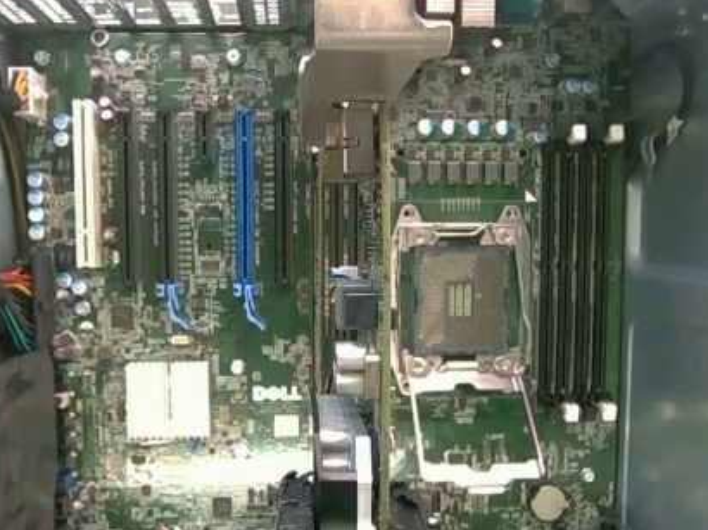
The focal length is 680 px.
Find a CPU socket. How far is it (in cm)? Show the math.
Pixel: (460, 271)
Edges: (461, 223), (461, 384)
Size in pixels = 384 - 223 = 161 px
True size ≈ 8.6 cm
Distance from the camera = focal length · true size / size in pixels = 680 · 8.6 / 161 = 36.3 cm
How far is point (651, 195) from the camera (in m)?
0.350
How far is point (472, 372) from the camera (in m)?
0.366
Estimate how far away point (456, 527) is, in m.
0.380
